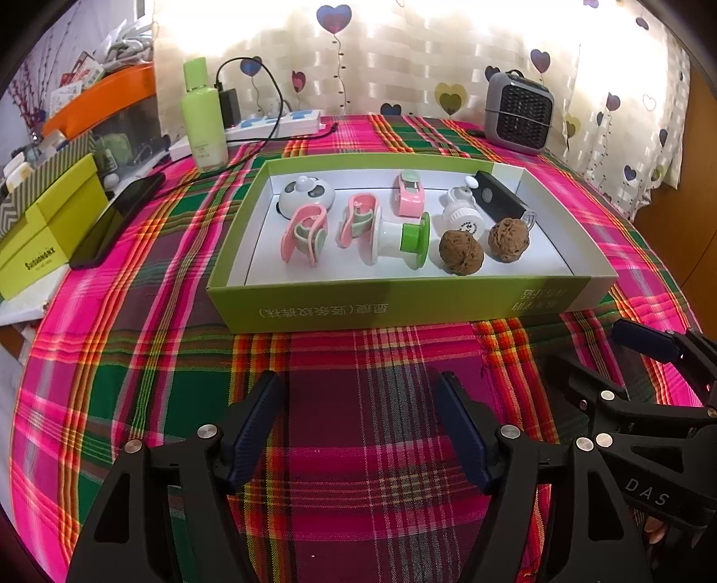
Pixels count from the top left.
Prompt: what is distance of the spot at pixel (x=550, y=369) to the camera
Answer in a sentence.
Response: I'd say 12.0 cm.

Prompt: please estimate depth for the small pink car at pixel (x=408, y=194)
Answer in a sentence.
Response: I'd say 18.5 cm.

Prompt: What's the camera's distance to the panda-faced round toy at pixel (x=307, y=195)? Tell me briefly.
Response: Roughly 18.6 cm.

Prompt: Checking: how far is the pale green bottle at pixel (x=204, y=115) from my camera right now? Answer in a sentence.
Response: It's 22.4 cm away.

Prompt: Depth estimate for the grey fan heater at pixel (x=517, y=112), please. Tell me briefly.
Response: About 29.1 cm.

Prompt: How far into the scene is the white round jar at pixel (x=461, y=215), counting from the camera? Answer in a sentence.
Response: The depth is 16.1 cm.

Prompt: What's the range from the camera to the spot at pixel (x=376, y=535)? Tell me briefly.
Response: Depth: 7.9 cm.

Prompt: checking depth order, the white power strip at pixel (x=268, y=122) or the shallow green tray at pixel (x=394, y=307) nearer the camera? Answer in a sentence.
Response: It looks like the shallow green tray is nearer.

